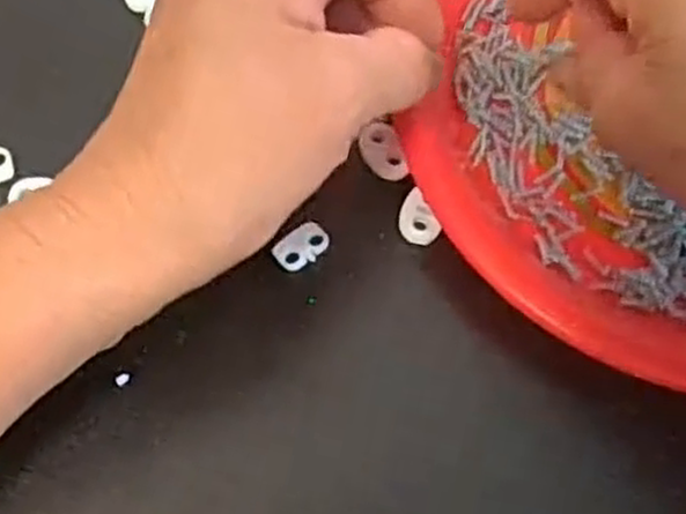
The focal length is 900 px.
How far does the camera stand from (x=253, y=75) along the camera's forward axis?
0.688ft

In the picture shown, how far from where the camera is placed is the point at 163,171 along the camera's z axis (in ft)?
0.708

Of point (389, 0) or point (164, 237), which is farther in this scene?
point (389, 0)

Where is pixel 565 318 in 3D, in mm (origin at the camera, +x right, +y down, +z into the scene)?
(70, 19, 280)

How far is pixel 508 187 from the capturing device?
1.015ft

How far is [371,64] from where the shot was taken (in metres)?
0.236

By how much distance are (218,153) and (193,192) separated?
0.037ft

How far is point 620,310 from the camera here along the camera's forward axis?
11.41 inches

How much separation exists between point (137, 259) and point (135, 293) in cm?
1.2

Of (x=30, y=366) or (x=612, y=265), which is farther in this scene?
(x=612, y=265)

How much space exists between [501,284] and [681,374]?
6.1 centimetres

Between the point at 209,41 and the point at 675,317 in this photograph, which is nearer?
the point at 209,41

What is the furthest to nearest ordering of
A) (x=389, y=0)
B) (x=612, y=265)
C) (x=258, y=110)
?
(x=612, y=265), (x=389, y=0), (x=258, y=110)

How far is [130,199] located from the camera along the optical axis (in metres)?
0.216

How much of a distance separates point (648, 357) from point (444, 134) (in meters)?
0.100

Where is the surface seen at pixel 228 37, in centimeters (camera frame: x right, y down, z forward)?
(-2.7, -5.2, 21.3)

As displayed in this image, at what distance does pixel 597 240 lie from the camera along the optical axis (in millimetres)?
304

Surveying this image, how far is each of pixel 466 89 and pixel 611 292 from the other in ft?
0.292

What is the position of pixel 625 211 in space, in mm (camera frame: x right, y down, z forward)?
(98, -16, 309)

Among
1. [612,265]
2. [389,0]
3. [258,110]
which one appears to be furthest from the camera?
[612,265]

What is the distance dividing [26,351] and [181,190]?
5.4 cm

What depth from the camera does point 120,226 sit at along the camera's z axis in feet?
0.705

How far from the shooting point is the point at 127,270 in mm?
217
